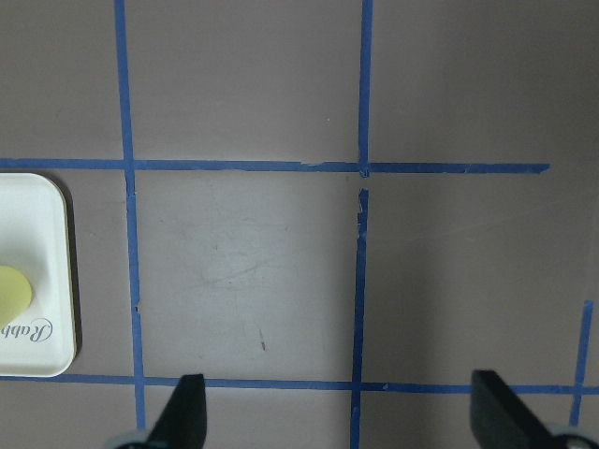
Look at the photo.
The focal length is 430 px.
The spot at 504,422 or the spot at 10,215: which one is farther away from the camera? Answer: the spot at 10,215
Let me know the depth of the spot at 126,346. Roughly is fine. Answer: ~48 centimeters
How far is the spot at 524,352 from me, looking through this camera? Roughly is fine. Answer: ~47 centimeters
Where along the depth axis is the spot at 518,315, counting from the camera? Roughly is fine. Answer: ~46 centimeters
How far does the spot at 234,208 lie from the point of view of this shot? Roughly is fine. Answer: ~45 centimeters
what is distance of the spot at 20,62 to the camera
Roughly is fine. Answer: ~43 centimeters
